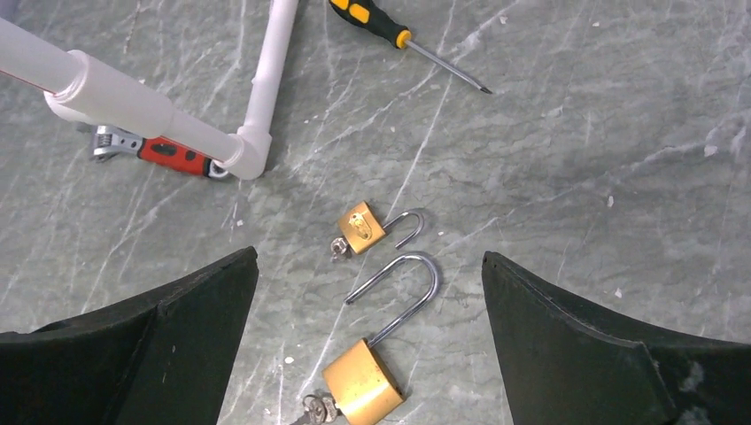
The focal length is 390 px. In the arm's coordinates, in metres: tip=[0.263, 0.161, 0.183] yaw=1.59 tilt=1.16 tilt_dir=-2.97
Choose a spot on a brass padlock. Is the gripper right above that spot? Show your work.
Brass padlock: pixel (366, 393)
Spot straight below the gripper: (450, 288)
Gap right in the picture ≈ -0.064 m
Gap up in the picture ≈ -0.078 m
Picture right, in the arm's axes = (cos(yaw), sin(yaw)) = (cos(1.59), sin(1.59)) = (-0.019, 1.000)
Picture up, in the arm's axes = (-sin(yaw), cos(yaw)) = (-1.000, -0.019)
Move = gap right × picture right + gap up × picture up = -0.064 × (-0.019, 1.000) + (-0.078) × (-1.000, -0.019) = (0.079, -0.063) m
Goal = tip + move = (0.263, 0.161) + (0.079, -0.063) = (0.342, 0.098) m
Distance to move = √(0.079² + (-0.063)²) = 0.101 m
Lined up (within 0.02 m)? 0.101 ≥ 0.02, so no
